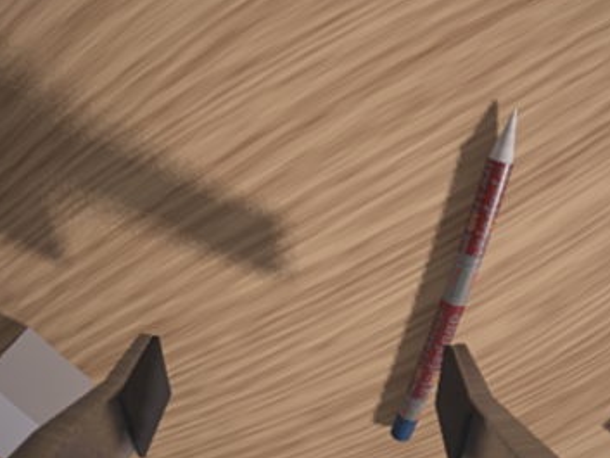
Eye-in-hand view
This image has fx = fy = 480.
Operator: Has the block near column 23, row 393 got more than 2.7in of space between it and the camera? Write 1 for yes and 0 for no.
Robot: 1
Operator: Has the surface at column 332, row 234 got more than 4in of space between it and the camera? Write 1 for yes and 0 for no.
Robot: 1
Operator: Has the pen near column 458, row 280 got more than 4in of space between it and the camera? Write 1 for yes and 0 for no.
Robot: 1
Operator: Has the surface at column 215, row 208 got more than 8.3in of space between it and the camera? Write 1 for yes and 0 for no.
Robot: 0
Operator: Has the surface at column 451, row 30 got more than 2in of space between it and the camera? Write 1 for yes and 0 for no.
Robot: 1
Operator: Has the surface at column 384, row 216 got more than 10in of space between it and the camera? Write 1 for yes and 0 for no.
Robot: 0
